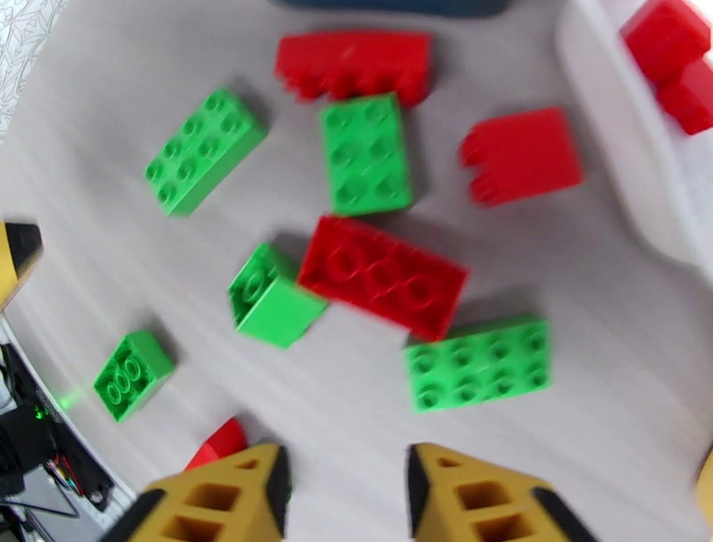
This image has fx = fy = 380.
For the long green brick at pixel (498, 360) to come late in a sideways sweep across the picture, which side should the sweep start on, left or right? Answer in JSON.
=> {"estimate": "left"}
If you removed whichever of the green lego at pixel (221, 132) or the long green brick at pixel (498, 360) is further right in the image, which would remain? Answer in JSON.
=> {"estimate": "the green lego"}
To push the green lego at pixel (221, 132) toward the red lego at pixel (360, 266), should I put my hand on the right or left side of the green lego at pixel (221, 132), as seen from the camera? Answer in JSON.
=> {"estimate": "left"}
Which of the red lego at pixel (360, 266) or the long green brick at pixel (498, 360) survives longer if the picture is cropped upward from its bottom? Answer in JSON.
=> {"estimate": "the red lego"}
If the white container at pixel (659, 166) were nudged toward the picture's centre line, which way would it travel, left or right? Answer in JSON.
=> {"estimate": "left"}
